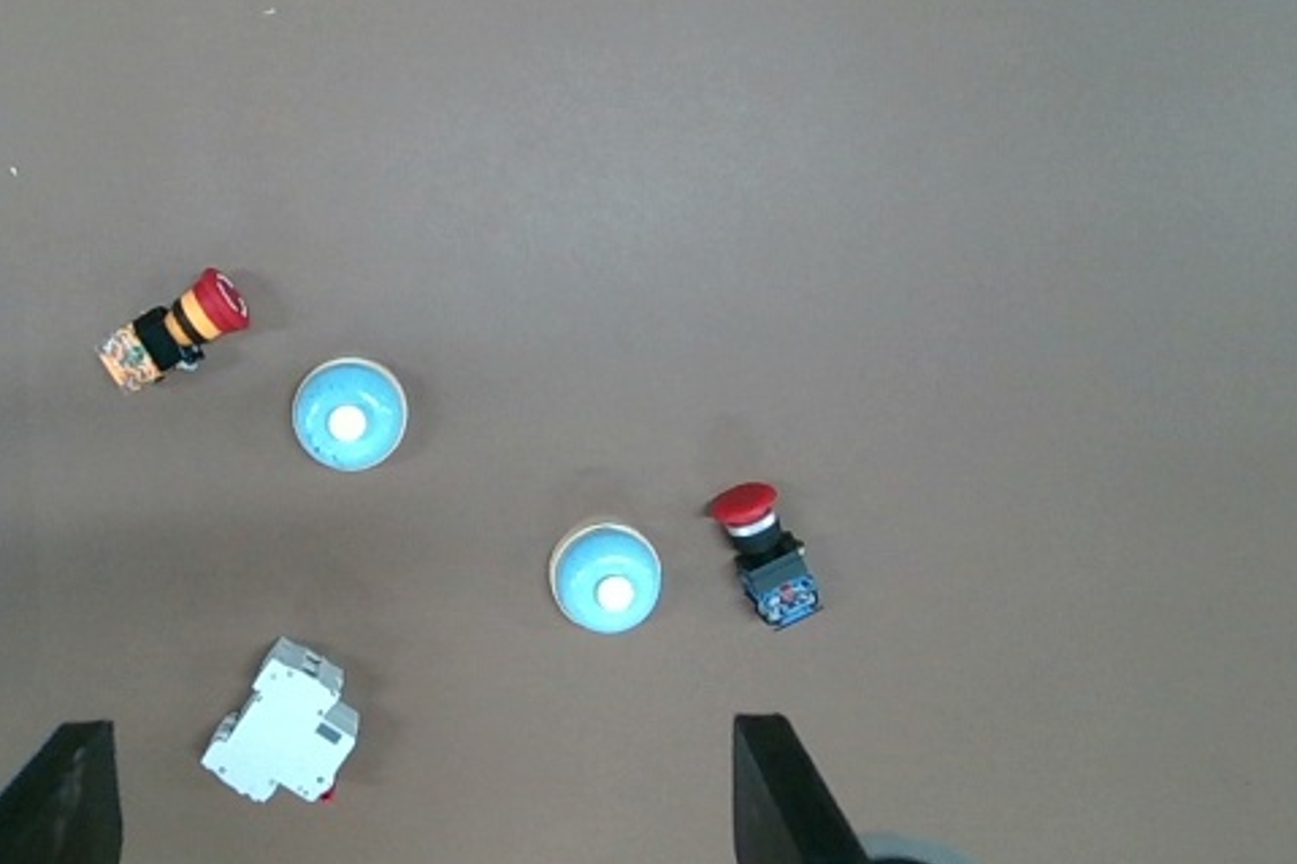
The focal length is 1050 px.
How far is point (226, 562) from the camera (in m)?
0.603
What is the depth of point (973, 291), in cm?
61.0
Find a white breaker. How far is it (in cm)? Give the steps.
Pixel: (291, 732)
Endpoints: (248, 798), (335, 667)
Apparent span = √((335 - 248)² + (798 - 667)²) = 157 px
Actual span ≈ 8.4 cm
Depth = focal length · actual span / apparent span = 1050 · 8.4 / 157 = 56.2 cm
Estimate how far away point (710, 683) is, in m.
0.624
